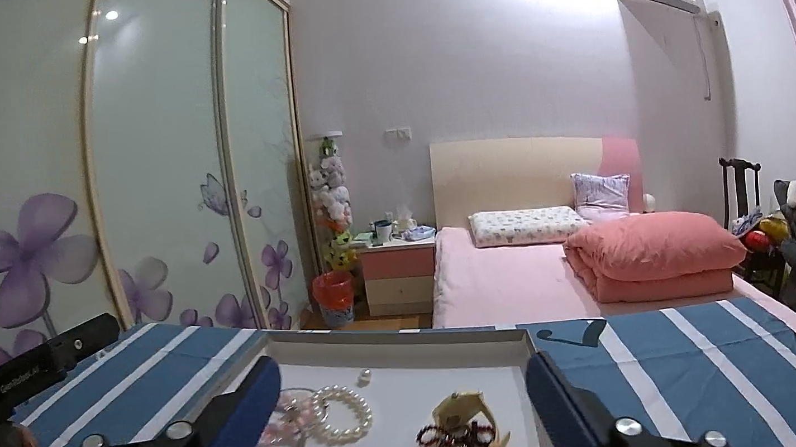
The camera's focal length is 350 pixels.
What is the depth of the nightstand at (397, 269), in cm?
220.4
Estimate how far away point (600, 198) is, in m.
1.900
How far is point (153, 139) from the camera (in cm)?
95.8
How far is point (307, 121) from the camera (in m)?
2.180
